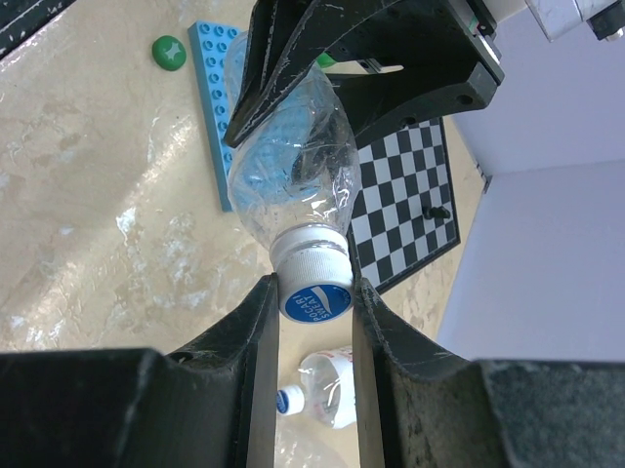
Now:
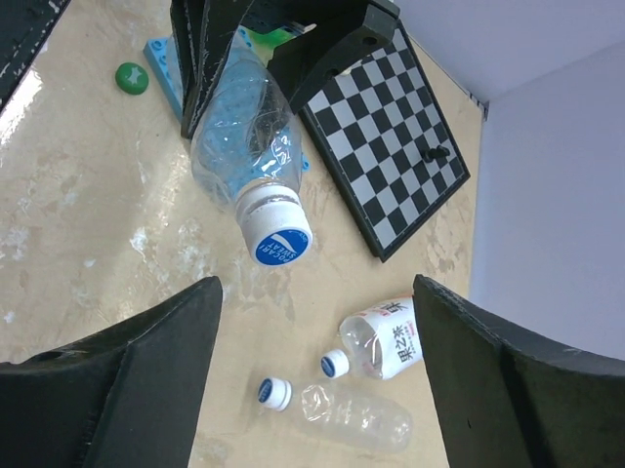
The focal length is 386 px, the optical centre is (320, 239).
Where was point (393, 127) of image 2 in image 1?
[404, 176]
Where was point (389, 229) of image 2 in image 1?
[375, 275]
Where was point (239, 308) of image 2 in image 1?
[208, 318]
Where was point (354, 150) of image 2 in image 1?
[363, 188]
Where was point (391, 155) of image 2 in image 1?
[395, 202]
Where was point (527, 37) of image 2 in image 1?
[544, 129]
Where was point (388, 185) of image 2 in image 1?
[385, 231]
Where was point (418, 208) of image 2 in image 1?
[406, 260]
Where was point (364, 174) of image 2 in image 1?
[366, 214]
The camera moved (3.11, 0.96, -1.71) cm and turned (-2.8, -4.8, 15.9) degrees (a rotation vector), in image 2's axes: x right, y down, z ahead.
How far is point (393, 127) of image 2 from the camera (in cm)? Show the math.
Match in image 1: (404, 176)
Lens distortion: small
With the camera's turn undone = (404, 176) rotated by (2.8, 4.8, -15.9) degrees = (415, 129)
Shift in x = 415 - 393 = 22 px
Pixels from centre = 415 - 320 = 95 px
Depth = (focal length · move right - pixels from centre · move ahead) / shift = (386 · 3.11 - 95 · (-1.71)) / 22 = (1200.46 - (-162.45)) / 22 = 1362.91 / 22 = 62.0 cm
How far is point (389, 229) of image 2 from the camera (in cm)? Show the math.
Match in image 1: (375, 275)
Lens distortion: small
With the camera's turn undone = (375, 275) rotated by (2.8, 4.8, -15.9) degrees = (413, 236)
Shift in x = 413 - 389 = 24 px
Pixels from centre = 413 - 320 = 93 px
Depth = (focal length · move right - pixels from centre · move ahead) / shift = (386 · 3.11 - 93 · (-1.71)) / 24 = (1200.46 - (-159.03)) / 24 = 1359.49 / 24 = 56.6 cm
